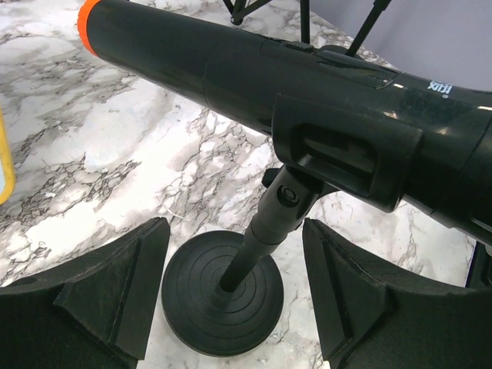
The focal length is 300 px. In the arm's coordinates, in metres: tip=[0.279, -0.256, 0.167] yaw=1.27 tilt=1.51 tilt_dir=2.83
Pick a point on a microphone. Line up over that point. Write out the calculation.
Microphone: at (269, 69)
Where the gripper would land: (234, 226)
Offset right in the picture ≈ -0.005 m, ignoring height (the point only appears right of the landing spot because of the viewpoint)
Offset up in the picture ≈ 0.019 m
Picture right, in the arm's axes = (cos(yaw), sin(yaw)) = (cos(1.27), sin(1.27)) = (0.296, 0.955)
Picture up, in the arm's axes = (-sin(yaw), cos(yaw)) = (-0.955, 0.296)
Move = offset right · picture right + offset up · picture up = -0.005 · (0.296, 0.955) + 0.019 · (-0.955, 0.296) = (-0.020, 0.001) m
Goal = tip + move = (0.279, -0.256) + (-0.020, 0.001) = (0.259, -0.255) m
Length of the move = √((-0.020)² + 0.001²) = 0.02002 m
Lined up already (within 0.02 m)? 0.02002 ≥ 0.02, so no
